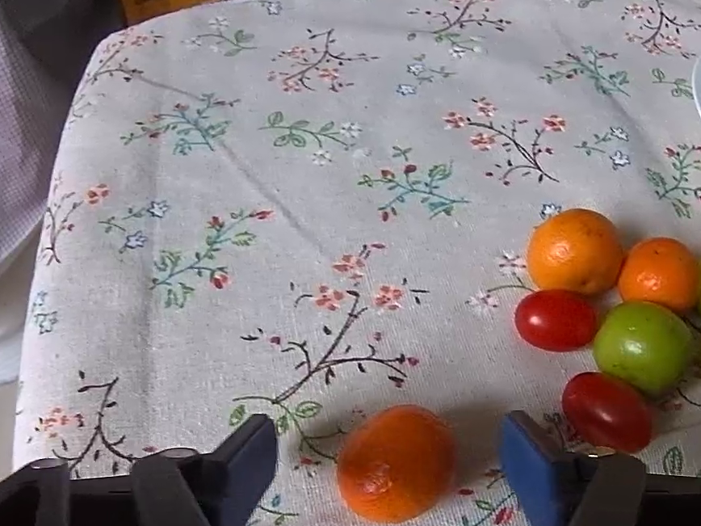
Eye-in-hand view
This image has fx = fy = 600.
- grip width for the lone orange mandarin at pixel (396, 462): 3.1 cm.
- lens-to-lone orange mandarin at pixel (396, 462) distance: 14.4 cm.
